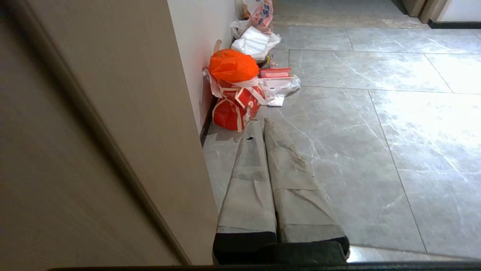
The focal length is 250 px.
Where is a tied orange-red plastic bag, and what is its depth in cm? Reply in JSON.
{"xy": [233, 66], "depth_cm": 89.4}
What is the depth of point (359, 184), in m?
0.877
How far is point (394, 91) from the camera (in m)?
1.244
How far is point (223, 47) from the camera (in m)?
1.362
